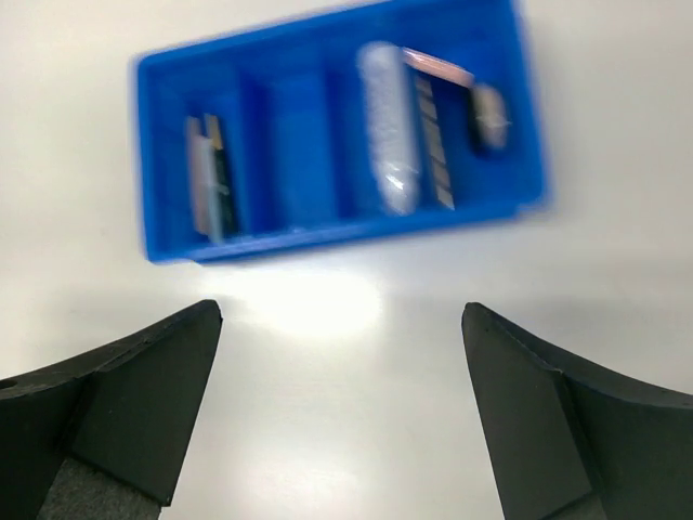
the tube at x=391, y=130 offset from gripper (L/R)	36 mm right.
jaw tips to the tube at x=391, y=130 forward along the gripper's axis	249 mm.
